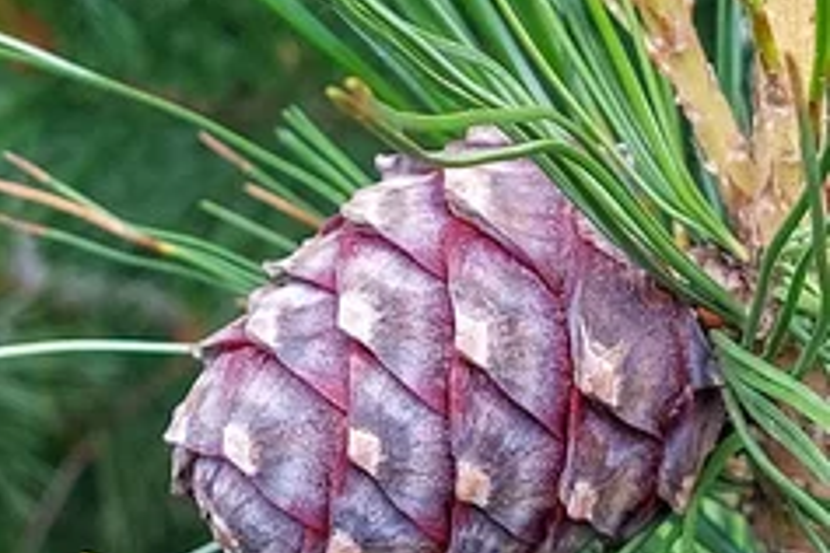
Find the depth of the purple pine cone at <443, 390>.
About 423 millimetres
